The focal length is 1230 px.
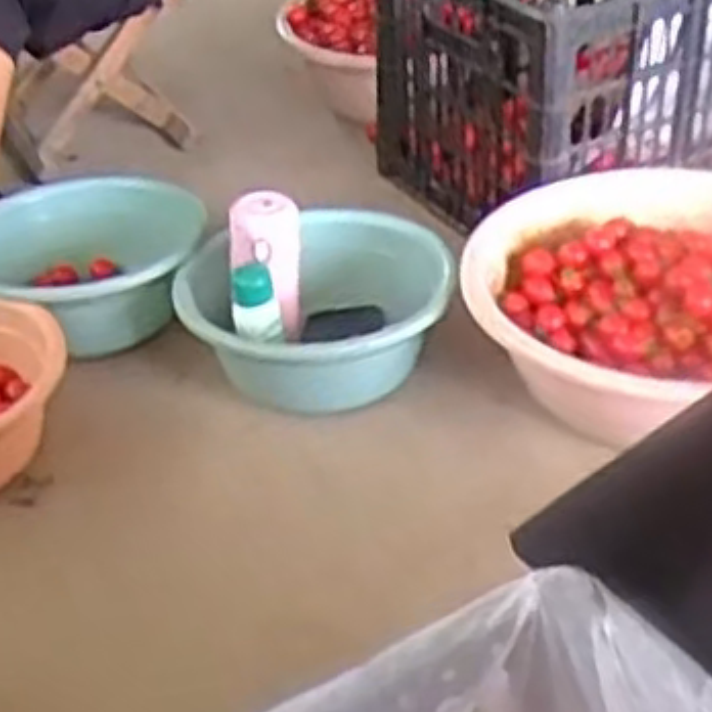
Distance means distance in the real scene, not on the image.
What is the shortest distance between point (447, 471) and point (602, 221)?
1.021 ft

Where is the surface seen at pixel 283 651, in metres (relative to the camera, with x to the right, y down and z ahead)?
(-0.060, 0.245, 1.002)

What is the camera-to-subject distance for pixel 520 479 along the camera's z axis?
1059 millimetres

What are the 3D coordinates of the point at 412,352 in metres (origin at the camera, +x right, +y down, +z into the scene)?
(0.049, -0.002, 1.103)

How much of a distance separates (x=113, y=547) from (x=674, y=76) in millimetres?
735

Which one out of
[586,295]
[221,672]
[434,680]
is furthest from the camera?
[586,295]

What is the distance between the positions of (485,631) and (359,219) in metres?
0.678

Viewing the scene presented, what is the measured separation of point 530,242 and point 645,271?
0.119 metres

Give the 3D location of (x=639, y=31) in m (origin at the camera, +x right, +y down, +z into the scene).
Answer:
(0.269, -0.309, 1.227)

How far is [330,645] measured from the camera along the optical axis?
39.80 inches

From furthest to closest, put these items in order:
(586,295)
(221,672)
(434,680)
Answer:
(586,295), (221,672), (434,680)

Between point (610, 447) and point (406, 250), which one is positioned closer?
point (610, 447)

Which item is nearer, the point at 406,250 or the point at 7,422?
the point at 7,422

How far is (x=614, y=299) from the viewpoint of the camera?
44.23 inches

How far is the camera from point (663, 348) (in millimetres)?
1073

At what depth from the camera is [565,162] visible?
4.157ft

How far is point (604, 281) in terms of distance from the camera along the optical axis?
114.0 centimetres

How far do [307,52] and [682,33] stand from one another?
1.669 feet

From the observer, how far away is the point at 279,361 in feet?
3.509

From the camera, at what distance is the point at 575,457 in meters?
1.066

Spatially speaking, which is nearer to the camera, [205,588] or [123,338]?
[205,588]

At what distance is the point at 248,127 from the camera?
1.497 metres

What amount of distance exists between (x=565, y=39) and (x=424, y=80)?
12.23 inches
